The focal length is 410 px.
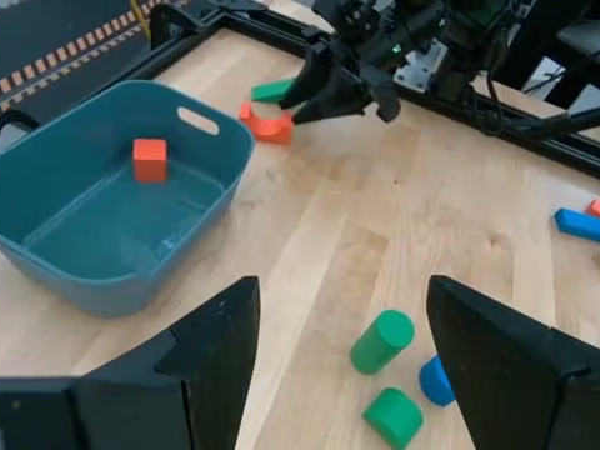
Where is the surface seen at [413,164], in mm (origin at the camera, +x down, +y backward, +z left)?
(-77, -516, -144)

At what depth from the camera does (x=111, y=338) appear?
0.30 meters

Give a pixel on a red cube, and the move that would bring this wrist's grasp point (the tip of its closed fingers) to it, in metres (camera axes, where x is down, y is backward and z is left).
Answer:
(149,159), offset (-0.083, -0.278, 0.155)

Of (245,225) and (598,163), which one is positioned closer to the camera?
(245,225)

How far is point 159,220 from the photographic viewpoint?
0.38 meters

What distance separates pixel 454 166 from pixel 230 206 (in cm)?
30.4

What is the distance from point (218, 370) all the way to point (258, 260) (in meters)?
0.31

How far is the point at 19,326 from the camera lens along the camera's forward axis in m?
0.30

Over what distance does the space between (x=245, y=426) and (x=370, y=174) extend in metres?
0.31

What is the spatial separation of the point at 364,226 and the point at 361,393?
0.17m

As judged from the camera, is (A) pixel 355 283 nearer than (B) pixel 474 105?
Yes

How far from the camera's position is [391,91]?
39.7 cm

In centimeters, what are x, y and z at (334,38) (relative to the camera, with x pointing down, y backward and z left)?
(-20.7, -44.9, -3.8)

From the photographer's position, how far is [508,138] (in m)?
0.59

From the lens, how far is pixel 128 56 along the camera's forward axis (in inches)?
78.67

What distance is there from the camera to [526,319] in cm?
7.7

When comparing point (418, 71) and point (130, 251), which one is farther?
point (418, 71)

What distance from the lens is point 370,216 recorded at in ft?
1.45
